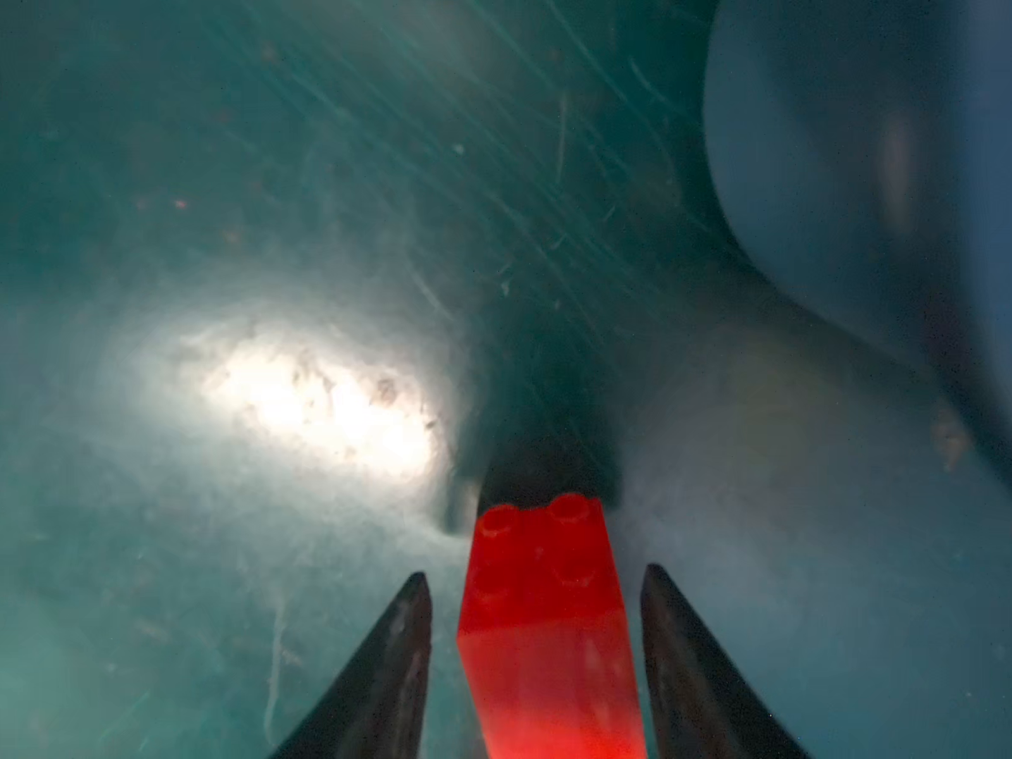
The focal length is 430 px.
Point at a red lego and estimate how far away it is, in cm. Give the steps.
Location: (543, 634)
Edge pixels: (459, 649), (626, 623)
Span in pixels = √((626 - 459)² + (649 - 623)²) = 169 px
Physical span ≈ 3.0 cm
Depth = focal length × physical span / span in pixels = 430 × 3.0 / 169 = 7.6 cm
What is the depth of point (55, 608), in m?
0.114
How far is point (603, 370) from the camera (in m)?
0.095
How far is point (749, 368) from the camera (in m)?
0.096
